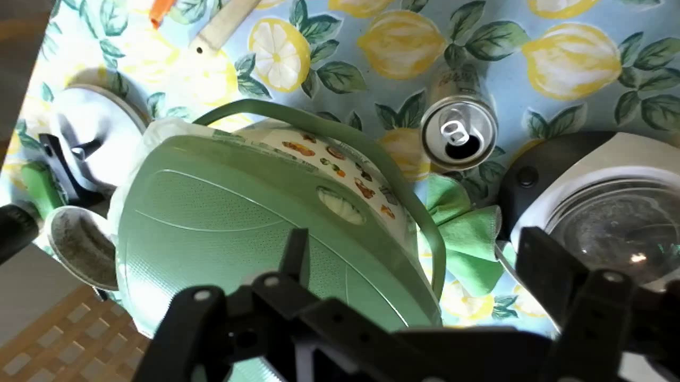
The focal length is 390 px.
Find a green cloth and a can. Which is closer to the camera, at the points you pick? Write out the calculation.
Green cloth: at (468, 226), depth ≈ 42.7 cm
Can: at (459, 125), depth ≈ 27.0 cm
Depths: 27.0 < 42.7
Answer: can
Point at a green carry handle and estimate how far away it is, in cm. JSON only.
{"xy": [303, 120], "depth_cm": 37.7}
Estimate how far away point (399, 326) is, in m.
0.295
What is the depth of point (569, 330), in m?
0.086
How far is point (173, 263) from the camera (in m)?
0.307
